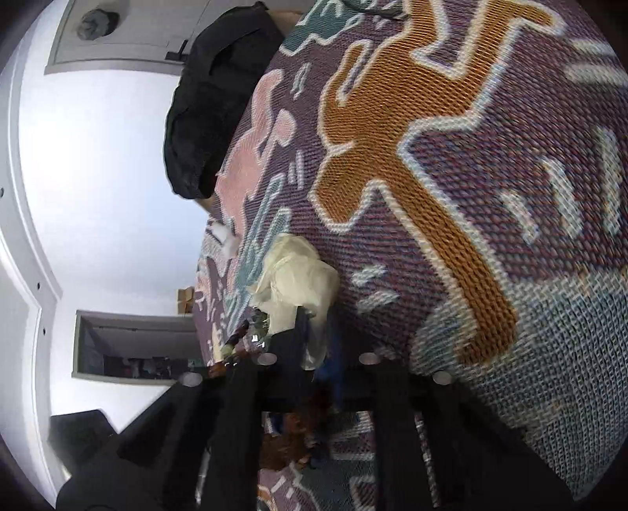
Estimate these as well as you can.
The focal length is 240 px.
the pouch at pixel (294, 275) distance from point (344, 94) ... 0.125 meters
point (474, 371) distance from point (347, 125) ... 0.146 meters
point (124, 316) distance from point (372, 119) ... 3.026 meters
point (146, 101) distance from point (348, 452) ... 1.682 meters
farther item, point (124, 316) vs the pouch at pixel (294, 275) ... point (124, 316)
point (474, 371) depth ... 0.066 meters
